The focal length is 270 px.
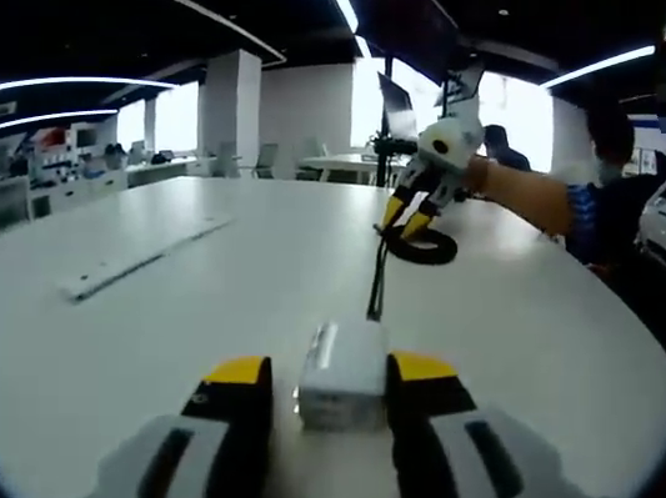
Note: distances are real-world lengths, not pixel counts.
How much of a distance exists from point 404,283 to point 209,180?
0.85m

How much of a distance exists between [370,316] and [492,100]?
5.40 meters

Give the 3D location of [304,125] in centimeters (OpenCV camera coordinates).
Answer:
(-54.2, -237.2, 465.2)

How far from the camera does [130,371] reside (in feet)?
0.36

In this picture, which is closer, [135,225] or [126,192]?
[135,225]

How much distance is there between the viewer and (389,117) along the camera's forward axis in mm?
777

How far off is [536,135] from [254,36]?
539.0cm

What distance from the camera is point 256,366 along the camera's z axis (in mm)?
98

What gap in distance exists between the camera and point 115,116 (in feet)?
15.74

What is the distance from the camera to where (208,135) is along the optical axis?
4.03 m

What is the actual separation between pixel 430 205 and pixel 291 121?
16.634 feet

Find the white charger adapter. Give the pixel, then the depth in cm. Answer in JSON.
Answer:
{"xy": [344, 375], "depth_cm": 9.4}

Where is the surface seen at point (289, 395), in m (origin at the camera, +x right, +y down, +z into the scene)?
(-0.022, 0.075, 0.119)

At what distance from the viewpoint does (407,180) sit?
346 millimetres

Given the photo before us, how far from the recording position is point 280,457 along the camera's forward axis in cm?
8.4

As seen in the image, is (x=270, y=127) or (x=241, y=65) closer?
(x=241, y=65)

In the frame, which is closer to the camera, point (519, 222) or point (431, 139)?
point (431, 139)

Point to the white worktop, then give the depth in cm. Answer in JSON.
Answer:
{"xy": [144, 348], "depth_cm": 12.8}

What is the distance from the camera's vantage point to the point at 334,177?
2.38 metres
